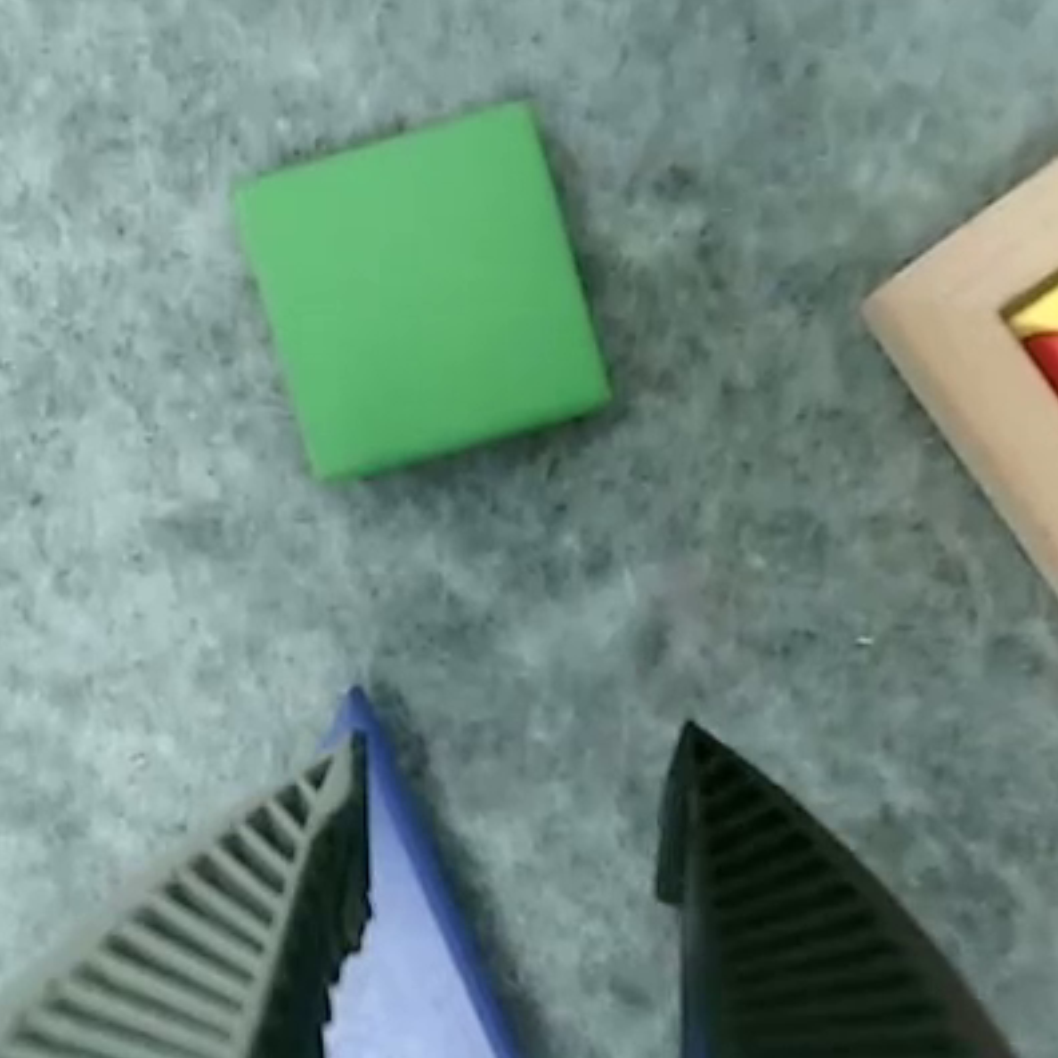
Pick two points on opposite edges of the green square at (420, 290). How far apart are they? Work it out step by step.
Actual span ≈ 3.5 cm
Opposite edges: (376, 142), (467, 447)
Apparent span = √((467 - 376)² + (447 - 142)²) = 318 px
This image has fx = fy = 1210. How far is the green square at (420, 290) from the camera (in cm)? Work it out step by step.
Distance from the camera = focal length · actual span / apparent span = 1210 · 3.5 / 318 = 13.3 cm
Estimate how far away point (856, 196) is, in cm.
15.2
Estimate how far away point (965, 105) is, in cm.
15.0
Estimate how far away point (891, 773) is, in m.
0.152
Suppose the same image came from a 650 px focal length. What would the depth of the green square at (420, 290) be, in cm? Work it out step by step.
Distance from the camera = focal length · actual span / apparent span = 650 · 3.5 / 318 = 7.2 cm
